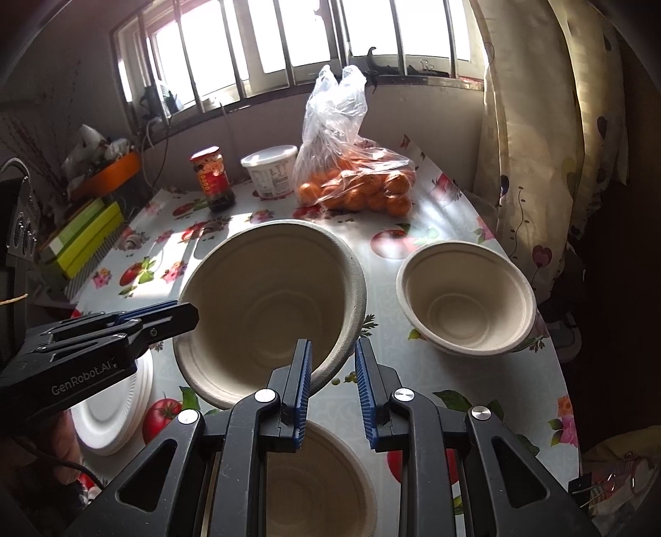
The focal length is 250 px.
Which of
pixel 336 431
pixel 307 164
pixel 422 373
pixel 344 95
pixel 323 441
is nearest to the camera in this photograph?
pixel 323 441

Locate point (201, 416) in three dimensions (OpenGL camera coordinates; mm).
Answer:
(-41, -44, -66)

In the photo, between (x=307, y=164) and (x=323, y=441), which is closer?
(x=323, y=441)

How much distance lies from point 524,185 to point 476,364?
35.4 centimetres

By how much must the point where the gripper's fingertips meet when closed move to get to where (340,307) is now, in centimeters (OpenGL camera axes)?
(0.6, 1.9, -3.6)

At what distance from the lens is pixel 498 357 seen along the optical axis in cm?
19.2

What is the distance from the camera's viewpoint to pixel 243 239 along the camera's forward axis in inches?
7.29

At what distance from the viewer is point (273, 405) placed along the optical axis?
0.074 meters

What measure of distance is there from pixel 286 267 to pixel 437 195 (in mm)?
325

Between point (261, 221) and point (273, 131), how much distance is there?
0.330 meters

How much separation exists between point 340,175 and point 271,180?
6.01 inches

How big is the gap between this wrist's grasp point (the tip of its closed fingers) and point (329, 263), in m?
0.063

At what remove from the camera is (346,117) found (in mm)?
270

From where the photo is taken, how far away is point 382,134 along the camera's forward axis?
1.831ft

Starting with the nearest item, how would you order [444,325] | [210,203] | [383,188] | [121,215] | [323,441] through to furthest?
[323,441], [444,325], [383,188], [210,203], [121,215]

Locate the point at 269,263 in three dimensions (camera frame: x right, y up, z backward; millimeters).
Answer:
(-47, 13, -191)

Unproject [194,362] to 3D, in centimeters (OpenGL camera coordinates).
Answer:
(-8.7, -5.3, -14.0)

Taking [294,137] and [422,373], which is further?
[294,137]

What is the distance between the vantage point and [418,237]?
1.106ft

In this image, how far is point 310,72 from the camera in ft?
1.661

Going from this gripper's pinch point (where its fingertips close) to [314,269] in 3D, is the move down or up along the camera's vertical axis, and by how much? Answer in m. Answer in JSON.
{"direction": "up", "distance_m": 0.044}

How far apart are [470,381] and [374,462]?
10.7cm

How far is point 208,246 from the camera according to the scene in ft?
1.330

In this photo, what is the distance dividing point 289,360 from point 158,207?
0.665 m

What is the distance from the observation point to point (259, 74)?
1.696 ft

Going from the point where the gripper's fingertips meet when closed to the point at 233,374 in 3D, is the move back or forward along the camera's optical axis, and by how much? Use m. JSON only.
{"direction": "forward", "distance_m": 0.025}

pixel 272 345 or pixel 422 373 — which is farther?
pixel 422 373
